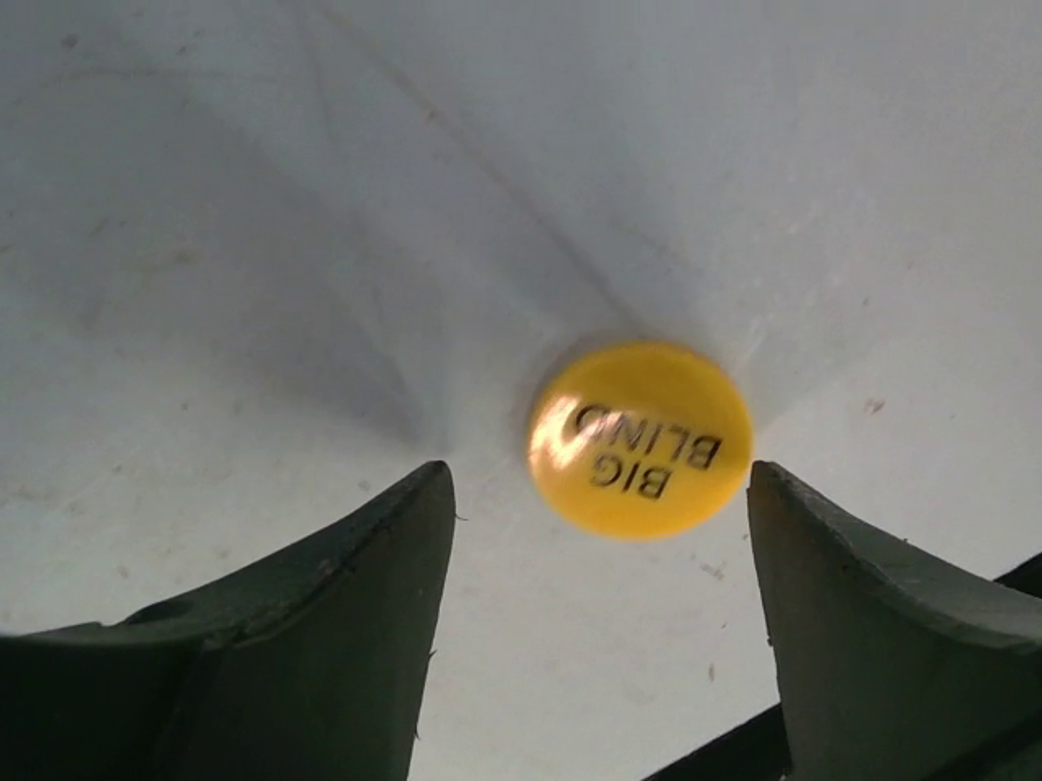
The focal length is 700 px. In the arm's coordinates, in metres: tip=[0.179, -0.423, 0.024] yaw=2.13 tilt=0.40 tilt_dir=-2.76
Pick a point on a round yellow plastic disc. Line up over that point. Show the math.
Round yellow plastic disc: at (639, 440)
Spot straight below the gripper: (597, 462)
Error right in the image ≈ 0.009 m
Error up in the image ≈ 0.005 m
Image right, in the arm's axes = (cos(yaw), sin(yaw)) = (cos(2.13), sin(2.13)) = (-0.531, 0.848)
Image up, in the arm's axes = (-sin(yaw), cos(yaw)) = (-0.848, -0.531)
Move = error right · image right + error up · image up = 0.009 · (-0.531, 0.848) + 0.005 · (-0.848, -0.531) = (-0.009, 0.005) m
New position = tip + move = (0.179, -0.423) + (-0.009, 0.005) = (0.170, -0.418) m
Length of the move = √((-0.009)² + 0.005²) = 0.010 m
Lined up before moving (within 0.02 m)? 0.010 < 0.02, so yes
